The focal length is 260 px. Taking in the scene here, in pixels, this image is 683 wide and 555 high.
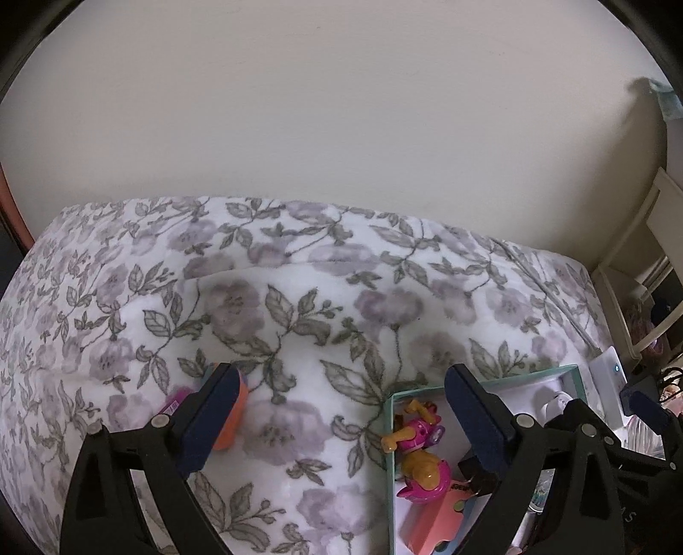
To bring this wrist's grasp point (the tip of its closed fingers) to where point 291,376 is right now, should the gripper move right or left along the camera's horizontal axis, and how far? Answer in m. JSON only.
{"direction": "left", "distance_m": 0.042}

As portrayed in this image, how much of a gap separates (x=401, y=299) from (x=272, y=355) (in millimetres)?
141

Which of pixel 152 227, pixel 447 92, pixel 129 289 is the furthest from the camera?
pixel 152 227

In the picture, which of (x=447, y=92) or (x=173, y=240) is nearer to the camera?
(x=447, y=92)

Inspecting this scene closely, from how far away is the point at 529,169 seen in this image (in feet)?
0.89

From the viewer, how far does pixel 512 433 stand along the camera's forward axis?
0.06m

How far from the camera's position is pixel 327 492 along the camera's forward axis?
16.0cm

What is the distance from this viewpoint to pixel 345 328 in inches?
9.67

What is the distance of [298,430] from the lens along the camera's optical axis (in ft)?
0.62

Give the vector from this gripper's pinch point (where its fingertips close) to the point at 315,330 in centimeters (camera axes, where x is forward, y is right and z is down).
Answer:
(11.1, -2.3, -0.1)

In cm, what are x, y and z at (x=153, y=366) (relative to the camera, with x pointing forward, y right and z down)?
(20.6, -18.6, 7.2)

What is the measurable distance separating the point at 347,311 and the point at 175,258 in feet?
0.75

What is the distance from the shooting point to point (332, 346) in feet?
0.77

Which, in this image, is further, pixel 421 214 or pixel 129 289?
pixel 421 214

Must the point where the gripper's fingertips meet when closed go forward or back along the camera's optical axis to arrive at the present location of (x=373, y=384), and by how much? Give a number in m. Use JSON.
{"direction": "forward", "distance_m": 0.085}

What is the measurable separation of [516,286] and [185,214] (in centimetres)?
48.6

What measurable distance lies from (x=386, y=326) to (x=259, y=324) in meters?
0.12

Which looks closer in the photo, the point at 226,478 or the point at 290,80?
the point at 226,478

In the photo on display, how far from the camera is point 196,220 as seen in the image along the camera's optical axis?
1.076 feet

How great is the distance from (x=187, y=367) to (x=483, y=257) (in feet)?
1.23

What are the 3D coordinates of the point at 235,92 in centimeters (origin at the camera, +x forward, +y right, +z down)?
(25.0, -13.8, -26.4)

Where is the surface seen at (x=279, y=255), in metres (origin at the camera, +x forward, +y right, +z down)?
(0.295, -0.070, -0.043)

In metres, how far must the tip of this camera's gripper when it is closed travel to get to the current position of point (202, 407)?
0.07

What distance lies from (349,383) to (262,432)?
85 millimetres

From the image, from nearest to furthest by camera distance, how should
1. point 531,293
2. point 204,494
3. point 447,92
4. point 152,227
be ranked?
point 204,494, point 447,92, point 531,293, point 152,227

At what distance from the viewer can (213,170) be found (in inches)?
13.44

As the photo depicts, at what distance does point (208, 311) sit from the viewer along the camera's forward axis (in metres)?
0.25
